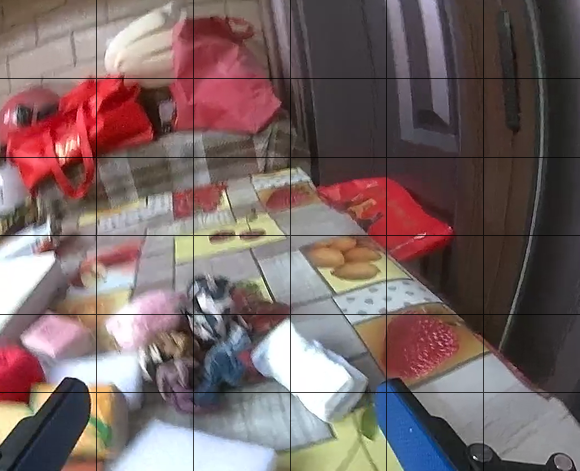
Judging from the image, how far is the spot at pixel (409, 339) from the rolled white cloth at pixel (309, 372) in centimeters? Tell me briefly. About 10.6cm.
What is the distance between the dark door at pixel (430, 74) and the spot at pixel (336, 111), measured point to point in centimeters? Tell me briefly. ~28.3cm
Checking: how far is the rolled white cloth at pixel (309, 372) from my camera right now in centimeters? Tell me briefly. About 21.4cm.
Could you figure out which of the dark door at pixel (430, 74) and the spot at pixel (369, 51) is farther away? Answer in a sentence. The spot at pixel (369, 51) sits farther back.
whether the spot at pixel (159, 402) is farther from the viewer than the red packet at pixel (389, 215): Nope
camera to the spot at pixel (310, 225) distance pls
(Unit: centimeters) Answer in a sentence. The depth is 50.9cm.
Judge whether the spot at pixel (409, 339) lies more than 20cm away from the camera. Yep
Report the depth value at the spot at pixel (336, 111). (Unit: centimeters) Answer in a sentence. I'd say 83.9cm.
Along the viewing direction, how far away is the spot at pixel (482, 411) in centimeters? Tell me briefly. 19.2cm, roughly.
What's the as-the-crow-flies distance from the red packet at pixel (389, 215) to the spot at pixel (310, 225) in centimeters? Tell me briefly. Just about 31.6cm.
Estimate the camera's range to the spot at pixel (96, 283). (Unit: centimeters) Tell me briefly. About 40.5cm.
